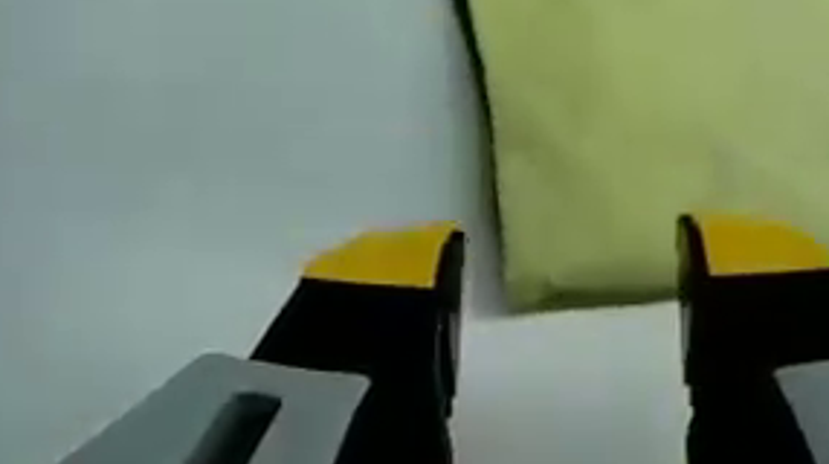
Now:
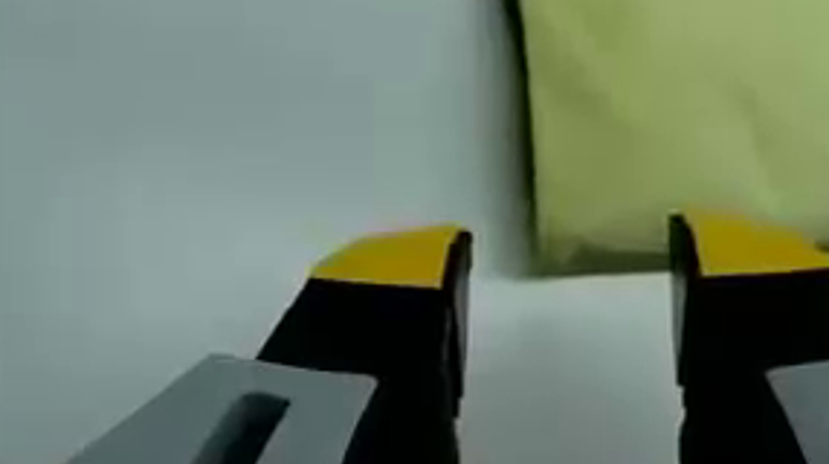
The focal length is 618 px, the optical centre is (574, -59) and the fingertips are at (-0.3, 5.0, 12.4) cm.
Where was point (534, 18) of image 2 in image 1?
[499, 76]
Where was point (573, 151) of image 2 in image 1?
[541, 198]
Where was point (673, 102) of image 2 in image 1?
[639, 147]
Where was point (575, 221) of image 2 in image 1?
[544, 265]
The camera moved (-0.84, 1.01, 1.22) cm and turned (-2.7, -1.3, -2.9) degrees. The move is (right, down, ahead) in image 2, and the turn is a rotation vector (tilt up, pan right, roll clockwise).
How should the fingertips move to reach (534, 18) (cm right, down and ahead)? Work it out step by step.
Match in image 1: (499, 76)
Lens distortion: too large to triangulate
Depth ~ 18.8 cm
Right of the camera = (x - centre x) * depth / focal length = (534 - 574) * 18.8 / 618 = -1.2 cm
Down from the camera = (y - centre y) * depth / focal length = (18 - (-59)) * 18.8 / 618 = 2.3 cm
From the fingertips = (right, down, depth) - fingertips = (-1.2, 2.3, 18.8) - (-0.3, 5.0, 12.4) = (-0.9, -2.7, 6.4) cm
If I closed now, would that point be between the fingertips? no
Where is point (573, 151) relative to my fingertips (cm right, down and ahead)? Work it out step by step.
Match in image 1: (541, 198)
Lens distortion: small
With the camera's turn undone = (541, 198) rotated by (2.7, 1.3, 2.9) degrees = (544, 163)
Parallax in x = 544 - 573 = -29 px
Pixels from centre = 544 - 574 = -30 px
Depth = (focal length * move right - pixels from centre * move ahead) / parallax = (618 * (-0.84) - (-30) * 1.22) / (-29) = (-519.12 - (-36.6)) / (-29) = -482.52 / (-29) = 16.6 cm
Right of the camera ~ 0.0 cm
Down from the camera ~ 5.9 cm
From the fingertips = (right, down, depth) - fingertips = (0.0, 5.9, 16.6) - (-0.3, 5.0, 12.4) = (0.3, 0.9, 4.2) cm
If I closed now, would that point be between the fingertips? no
